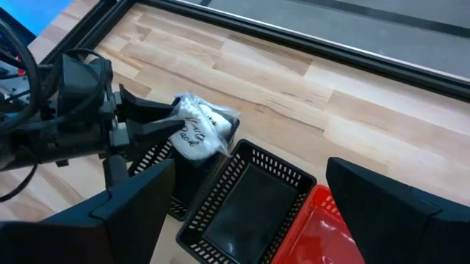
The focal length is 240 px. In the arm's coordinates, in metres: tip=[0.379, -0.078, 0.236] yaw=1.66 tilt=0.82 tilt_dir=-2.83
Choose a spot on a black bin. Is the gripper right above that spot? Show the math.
Black bin: pixel (232, 233)
Spot straight below the gripper: (284, 217)
Gap right in the picture: about -0.072 m
Gap up in the picture: about -0.020 m
Picture right, in the arm's axes = (cos(yaw), sin(yaw)) = (cos(1.66), sin(1.66)) = (-0.089, 0.996)
Picture up, in the arm's axes = (-sin(yaw), cos(yaw)) = (-0.996, -0.089)
Move = gap right * picture right + gap up * picture up = -0.072 * (-0.089, 0.996) + (-0.020) * (-0.996, -0.089) = (0.026, -0.070) m
Goal = tip + move = (0.379, -0.078) + (0.026, -0.070) = (0.405, -0.148) m
Length of the move = sqrt(0.026^2 + (-0.070)^2) = 0.075 m
Lined up (within 0.02 m)? 0.075 >= 0.02, so no
